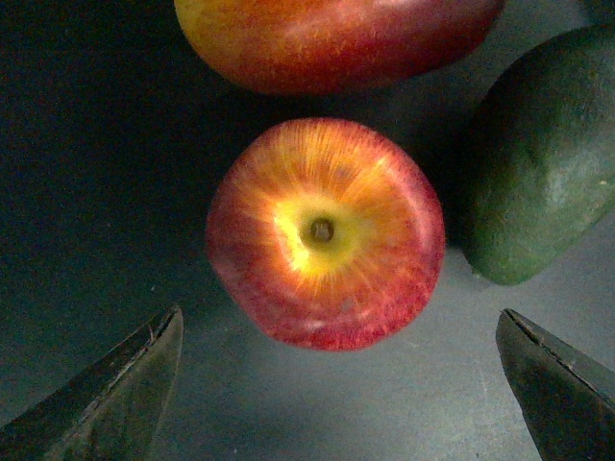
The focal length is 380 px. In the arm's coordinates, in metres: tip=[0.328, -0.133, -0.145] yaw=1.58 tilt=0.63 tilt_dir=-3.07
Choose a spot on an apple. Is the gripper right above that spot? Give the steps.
Apple: pixel (326, 231)
Going straight down, the gripper lands at: (336, 318)
Error right in the image ≈ -0.003 m
Error up in the image ≈ 0.024 m
Image right, in the arm's axes = (cos(yaw), sin(yaw)) = (cos(1.58), sin(1.58)) = (-0.009, 1.000)
Image up, in the arm's axes = (-sin(yaw), cos(yaw)) = (-1.000, -0.009)
Move = error right * image right + error up * image up = -0.003 * (-0.009, 1.000) + 0.024 * (-1.000, -0.009) = (-0.024, -0.003) m
Target = tip + move = (0.328, -0.133) + (-0.024, -0.003) = (0.304, -0.136) m
Distance to move = sqrt((-0.024)^2 + (-0.003)^2) = 0.024 m
Lined up (within 0.02 m)? 0.024 >= 0.02, so no
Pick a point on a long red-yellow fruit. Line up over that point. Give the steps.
Long red-yellow fruit: pixel (336, 39)
Going straight down, the gripper lands at: (336, 318)
Error right in the image ≈ 0.000 m
Error up in the image ≈ 0.079 m
Image right, in the arm's axes = (cos(yaw), sin(yaw)) = (cos(1.58), sin(1.58)) = (-0.009, 1.000)
Image up, in the arm's axes = (-sin(yaw), cos(yaw)) = (-1.000, -0.009)
Move = error right * image right + error up * image up = 0.000 * (-0.009, 1.000) + 0.079 * (-1.000, -0.009) = (-0.079, -0.001) m
Target = tip + move = (0.328, -0.133) + (-0.079, -0.001) = (0.249, -0.134) m
Distance to move = sqrt((-0.079)^2 + (-0.001)^2) = 0.079 m
Already lined up (within 0.02 m)? 0.079 >= 0.02, so no
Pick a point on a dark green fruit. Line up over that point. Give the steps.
Dark green fruit: pixel (543, 163)
Going straight down, the gripper lands at: (336, 318)
Error right in the image ≈ 0.065 m
Error up in the image ≈ 0.048 m
Image right, in the arm's axes = (cos(yaw), sin(yaw)) = (cos(1.58), sin(1.58)) = (-0.009, 1.000)
Image up, in the arm's axes = (-sin(yaw), cos(yaw)) = (-1.000, -0.009)
Move = error right * image right + error up * image up = 0.065 * (-0.009, 1.000) + 0.048 * (-1.000, -0.009) = (-0.049, 0.065) m
Target = tip + move = (0.328, -0.133) + (-0.049, 0.065) = (0.279, -0.068) m
Distance to move = sqrt((-0.049)^2 + 0.065^2) = 0.081 m
Already lined up (within 0.02 m)? 0.081 >= 0.02, so no
